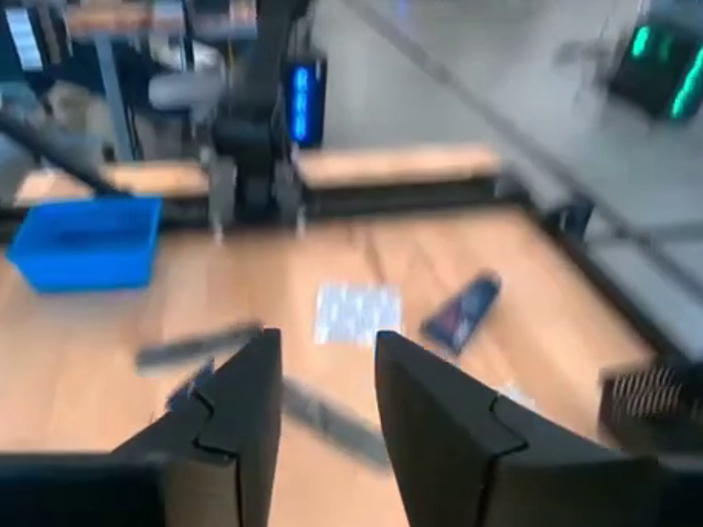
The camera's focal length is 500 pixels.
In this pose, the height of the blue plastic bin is 2.1 in.
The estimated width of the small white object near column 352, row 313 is 3.5 in.
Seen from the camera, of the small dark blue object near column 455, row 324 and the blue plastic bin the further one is the blue plastic bin.
